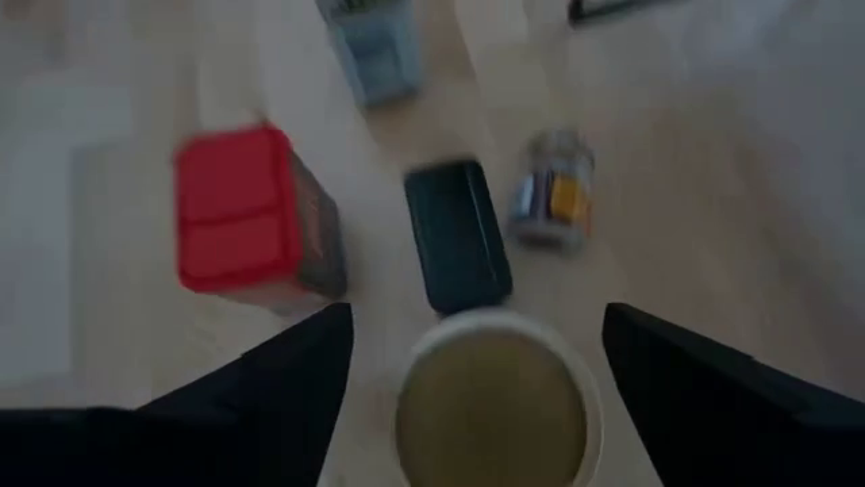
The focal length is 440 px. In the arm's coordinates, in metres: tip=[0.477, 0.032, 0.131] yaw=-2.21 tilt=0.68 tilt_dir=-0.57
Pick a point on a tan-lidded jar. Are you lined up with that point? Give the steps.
Tan-lidded jar: at (499, 406)
Where the gripper would land if lowered straight down: (476, 329)
Gap right in the picture: about 0.005 m
Gap up in the picture: about -0.020 m
Picture right, in the arm's axes = (cos(yaw), sin(yaw)) = (cos(-2.21), sin(-2.21)) = (-0.597, -0.803)
Picture up, in the arm's axes = (-sin(yaw), cos(yaw)) = (0.803, -0.597)
Move = gap right * picture right + gap up * picture up = 0.005 * (-0.597, -0.803) + (-0.020) * (0.803, -0.597) = (-0.019, 0.008) m
New position = tip + move = (0.477, 0.032) + (-0.019, 0.008) = (0.458, 0.040) m
Distance to move = sqrt((-0.019)^2 + 0.008^2) = 0.021 m
Lined up (within 0.02 m)? 0.021 >= 0.02, so no
